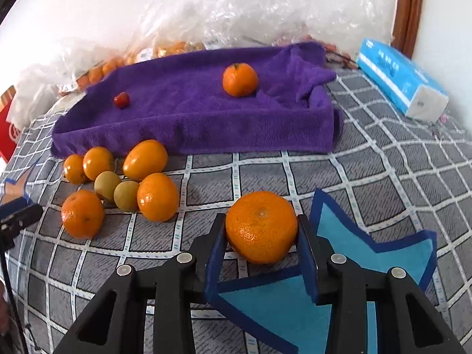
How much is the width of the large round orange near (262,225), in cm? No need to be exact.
4cm
